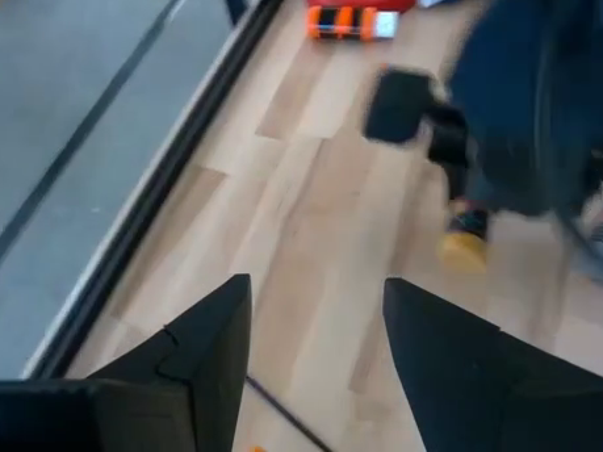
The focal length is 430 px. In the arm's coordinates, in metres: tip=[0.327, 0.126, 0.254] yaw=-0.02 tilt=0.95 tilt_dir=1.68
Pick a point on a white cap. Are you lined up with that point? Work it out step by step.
White cap: at (385, 17)
Going straight down, the gripper lands at: (352, 429)
Offset right in the picture ≈ 0.074 m
Offset up in the picture ≈ 0.396 m
Picture right, in the arm's axes = (cos(yaw), sin(yaw)) = (cos(-0.02), sin(-0.02)) = (1.000, -0.020)
Picture up, in the arm's axes = (-sin(yaw), cos(yaw)) = (0.020, 1.000)
Move = offset right * picture right + offset up * picture up = 0.074 * (1.000, -0.020) + 0.396 * (0.020, 1.000) = (0.082, 0.395) m
Goal = tip + move = (0.327, 0.126) + (0.082, 0.395) = (0.409, 0.521) m
Distance to move = sqrt(0.082^2 + 0.395^2) = 0.403 m
Lined up (within 0.02 m)? 0.403 >= 0.02, so no
